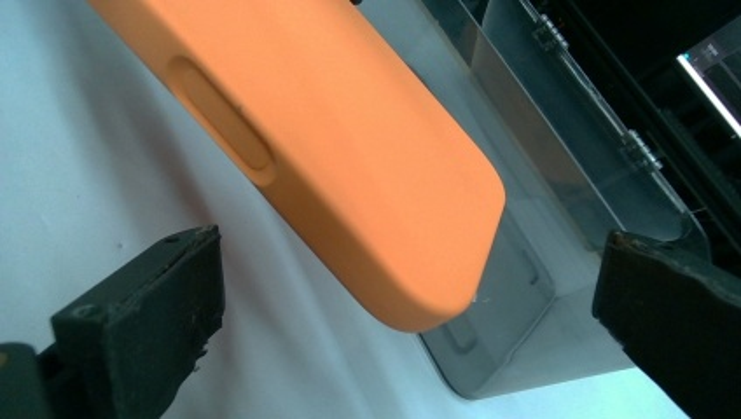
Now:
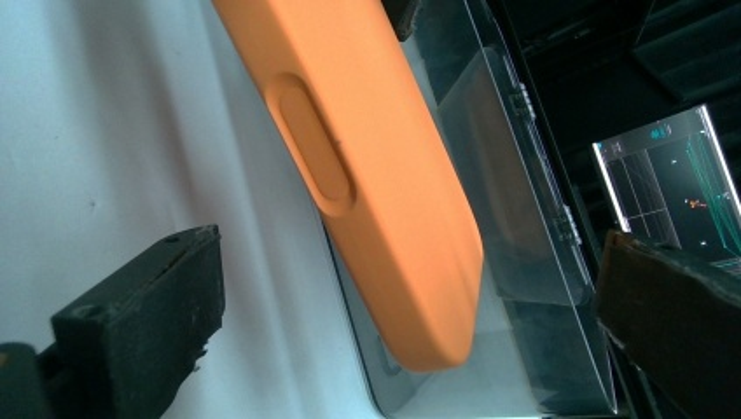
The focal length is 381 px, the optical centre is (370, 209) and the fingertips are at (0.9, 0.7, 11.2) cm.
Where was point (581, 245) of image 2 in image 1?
[662, 170]
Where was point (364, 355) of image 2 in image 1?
[428, 343]
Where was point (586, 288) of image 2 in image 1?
[682, 218]
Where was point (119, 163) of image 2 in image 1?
[138, 206]
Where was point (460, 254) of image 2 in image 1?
[459, 197]
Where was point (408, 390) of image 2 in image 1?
[489, 365]
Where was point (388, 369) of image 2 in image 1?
[459, 348]
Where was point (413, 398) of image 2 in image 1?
[497, 371]
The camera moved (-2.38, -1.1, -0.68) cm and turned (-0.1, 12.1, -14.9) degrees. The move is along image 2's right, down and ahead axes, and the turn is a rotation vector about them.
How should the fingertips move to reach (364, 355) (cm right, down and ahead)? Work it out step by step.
In image 1: (428, 343)
Lens distortion: small
Without the rotation = (428, 343) rotated by (0.1, -12.1, 14.9) degrees = (312, 342)
Parallax in x = 312 - 364 = -52 px
Pixels from centre = 312 - 370 = -58 px
Depth = (focal length * move right - pixels from centre * move ahead) / parallax = (381 * (-2.38) - (-58) * (-0.68)) / (-52) = (-906.78 - 39.44) / (-52) = -946.22 / (-52) = 18.2 cm
Right of the camera = (x - centre x) * depth / focal length = (364 - 370) * 18.2 / 381 = -0.3 cm
Down from the camera = (y - centre y) * depth / focal length = (355 - 209) * 18.2 / 381 = 7.0 cm
From the fingertips = (right, down, depth) - fingertips = (-0.3, 7.0, 18.2) - (0.9, 0.7, 11.2) = (-1.2, 6.3, 7.0) cm
Between the fingers? no
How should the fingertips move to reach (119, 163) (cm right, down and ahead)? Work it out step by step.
In image 1: (138, 206)
Lens distortion: small
Without the rotation = (138, 206) rotated by (0.1, -12.1, 14.9) degrees = (21, 123)
Parallax in x = 21 - 119 = -98 px
Pixels from centre = 21 - 370 = -349 px
Depth = (focal length * move right - pixels from centre * move ahead) / parallax = (381 * (-2.38) - (-349) * (-0.68)) / (-98) = (-906.78 - 237.32) / (-98) = -1144.1 / (-98) = 11.7 cm
Right of the camera = (x - centre x) * depth / focal length = (119 - 370) * 11.7 / 381 = -7.7 cm
Down from the camera = (y - centre y) * depth / focal length = (163 - 209) * 11.7 / 381 = -1.4 cm
From the fingertips = (right, down, depth) - fingertips = (-7.7, -1.4, 11.7) - (0.9, 0.7, 11.2) = (-8.6, -2.1, 0.5) cm
Between the fingers? no
